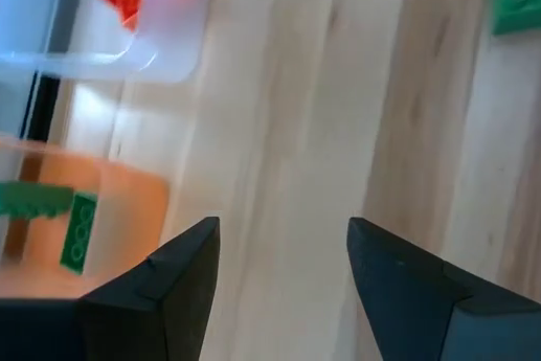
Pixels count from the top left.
Prompt: Does pushing the gripper 20 cm ahead make its fingertips overshoot the green studded plastic brick at pixel column 27, row 200?
[A] No
[B] Yes
Response: B

Prompt: What camera-frame translation would place the green block at pixel column 75, row 245 exactly where the green studded plastic brick at pixel column 27, row 200 is (left/right, up/down, forward/back)?
[A] 4.2 cm to the right, 3.5 cm up, 0.4 cm forward
[B] 4.2 cm to the left, 3.5 cm up, 0.4 cm forward
[C] 4.2 cm to the left, 3.5 cm down, 0.4 cm forward
[D] 4.2 cm to the right, 3.5 cm down, 0.4 cm forward
Response: B

